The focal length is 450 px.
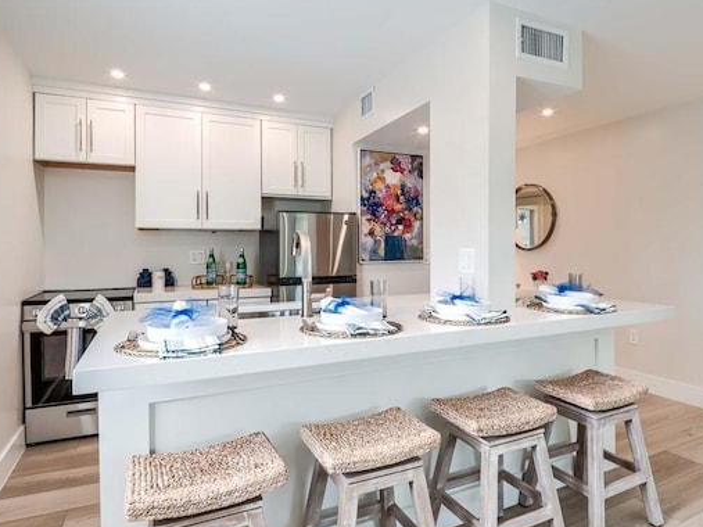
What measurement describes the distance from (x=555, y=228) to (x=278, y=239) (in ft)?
9.01

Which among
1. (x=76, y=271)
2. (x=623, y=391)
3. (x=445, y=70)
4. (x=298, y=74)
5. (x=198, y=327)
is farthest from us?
(x=76, y=271)

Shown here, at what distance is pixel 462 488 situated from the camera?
1.99 meters

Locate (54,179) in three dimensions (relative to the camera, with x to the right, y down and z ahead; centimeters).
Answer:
(-226, -65, 358)

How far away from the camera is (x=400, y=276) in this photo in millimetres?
3872

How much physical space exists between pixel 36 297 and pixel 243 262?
1447mm

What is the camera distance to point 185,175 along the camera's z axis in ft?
11.7

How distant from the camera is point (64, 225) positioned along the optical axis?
3610 mm

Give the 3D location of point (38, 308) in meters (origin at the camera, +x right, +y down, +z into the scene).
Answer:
(-1.95, 0.28, 2.94)

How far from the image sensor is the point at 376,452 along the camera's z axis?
4.59 ft

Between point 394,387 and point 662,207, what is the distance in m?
3.00

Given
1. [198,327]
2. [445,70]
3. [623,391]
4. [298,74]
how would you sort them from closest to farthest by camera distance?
[198,327], [623,391], [445,70], [298,74]

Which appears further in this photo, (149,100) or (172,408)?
(149,100)

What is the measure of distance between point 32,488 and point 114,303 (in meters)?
1.19

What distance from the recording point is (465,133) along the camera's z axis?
2.19m

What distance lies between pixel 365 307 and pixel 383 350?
0.24 m

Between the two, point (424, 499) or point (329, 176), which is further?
point (329, 176)

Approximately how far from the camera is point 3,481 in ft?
8.16

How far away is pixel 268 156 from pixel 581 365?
111 inches

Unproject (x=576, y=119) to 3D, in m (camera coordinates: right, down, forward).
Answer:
(1.98, -1.27, 3.82)

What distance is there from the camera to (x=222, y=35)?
245 cm

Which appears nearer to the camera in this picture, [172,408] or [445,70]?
[172,408]

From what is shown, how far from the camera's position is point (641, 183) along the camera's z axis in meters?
3.61
